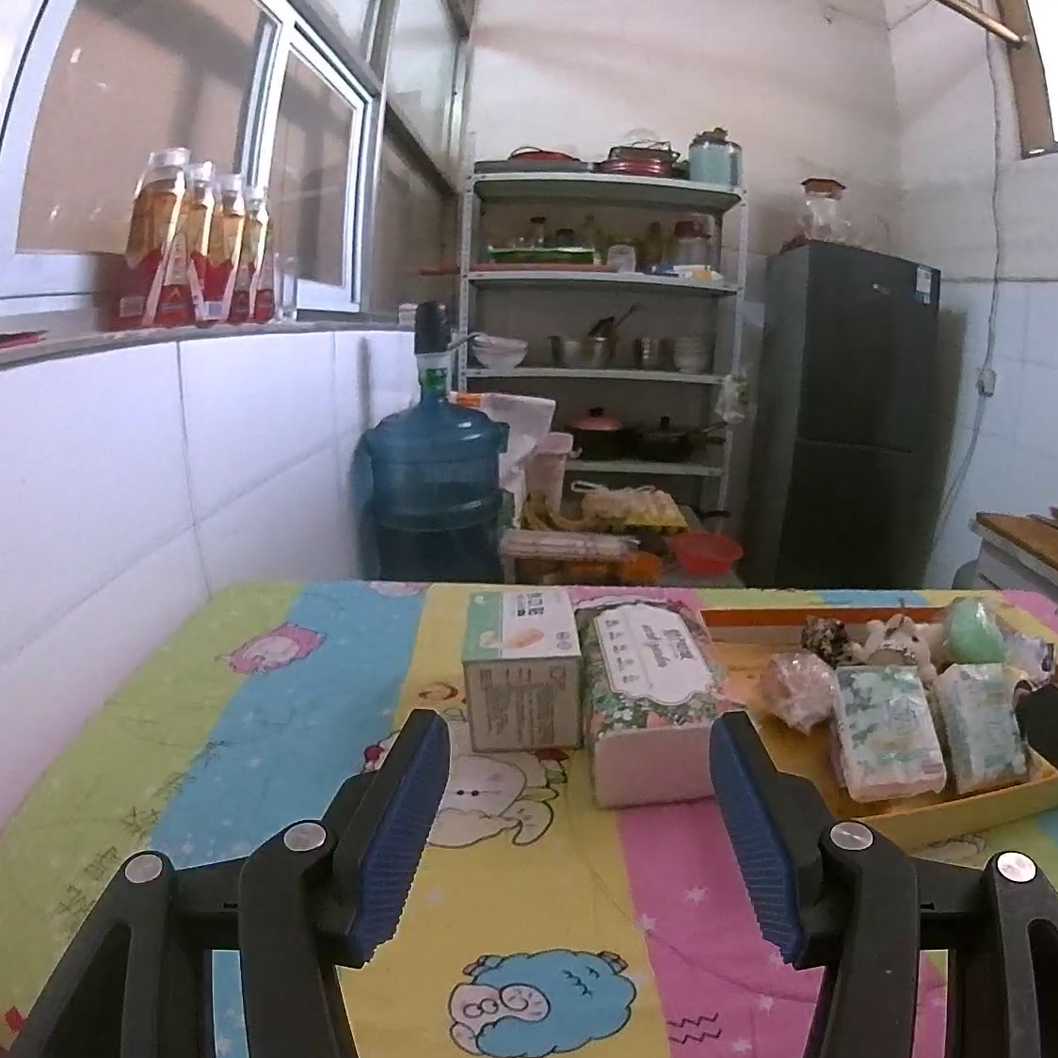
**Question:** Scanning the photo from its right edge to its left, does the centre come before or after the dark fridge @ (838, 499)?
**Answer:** after

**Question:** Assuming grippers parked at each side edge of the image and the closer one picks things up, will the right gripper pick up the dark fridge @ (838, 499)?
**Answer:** yes

